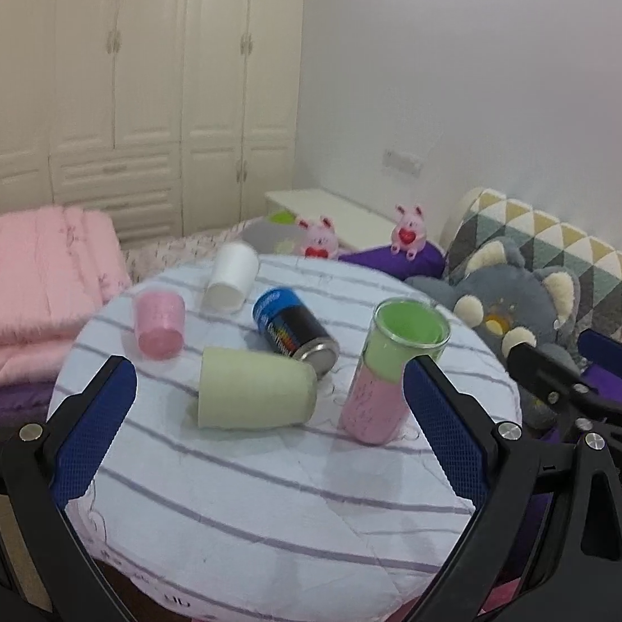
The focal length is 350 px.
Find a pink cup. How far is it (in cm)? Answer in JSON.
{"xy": [160, 323], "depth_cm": 36.7}
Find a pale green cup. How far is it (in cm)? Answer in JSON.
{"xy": [256, 389], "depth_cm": 28.0}
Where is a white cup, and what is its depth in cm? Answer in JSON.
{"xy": [232, 277], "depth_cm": 46.5}
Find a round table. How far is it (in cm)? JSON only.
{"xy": [275, 499], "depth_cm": 23.4}
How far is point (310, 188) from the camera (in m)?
2.188
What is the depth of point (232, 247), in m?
0.509
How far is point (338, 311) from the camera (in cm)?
49.2
